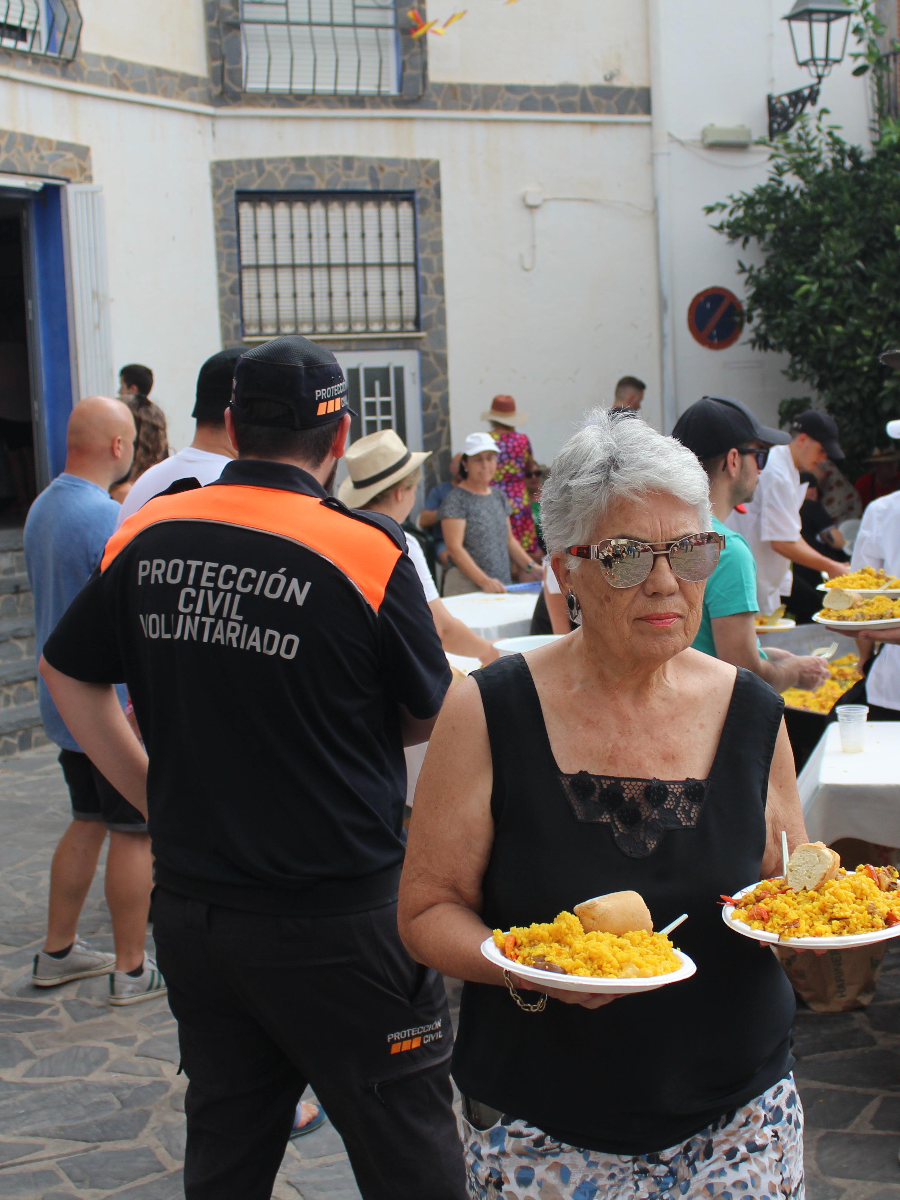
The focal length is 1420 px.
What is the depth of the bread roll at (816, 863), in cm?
214.6
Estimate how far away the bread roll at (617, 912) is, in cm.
195.9
